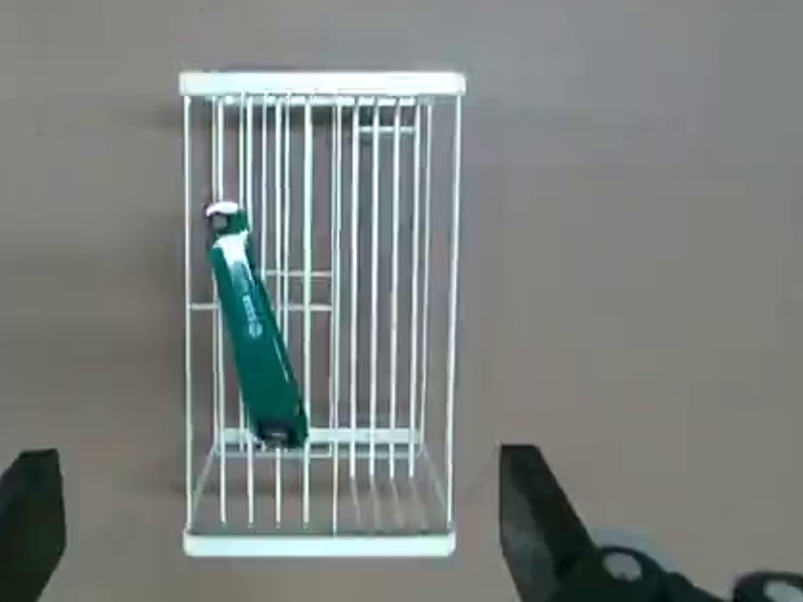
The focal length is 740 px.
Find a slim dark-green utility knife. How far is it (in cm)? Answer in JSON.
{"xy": [273, 399], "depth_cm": 47.3}
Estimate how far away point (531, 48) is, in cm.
63.2
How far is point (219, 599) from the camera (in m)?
0.664
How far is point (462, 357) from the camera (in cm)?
65.0
